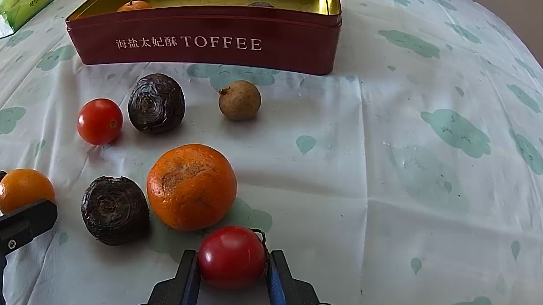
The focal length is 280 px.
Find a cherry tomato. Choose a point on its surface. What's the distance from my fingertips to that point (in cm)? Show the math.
Where the fingertips would meet: at (234, 264), depth ~ 12.9 cm
Cherry tomato: at (231, 256), depth ~ 10.7 cm
Ahead = object depth - fingertip depth = 10.7 - 12.9 = -2.2 cm
Right of the fingertips ~ -0.1 cm
Down from the fingertips ~ -1.0 cm
Distance = sqrt(ahead**2 + right**2 + down**2) = sqrt((-2.2)**2 + (-0.1)**2 + (-1.0)**2) = 2.4 cm
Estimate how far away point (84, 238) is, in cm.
14.0
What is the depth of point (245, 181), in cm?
15.1
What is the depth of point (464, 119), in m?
0.167
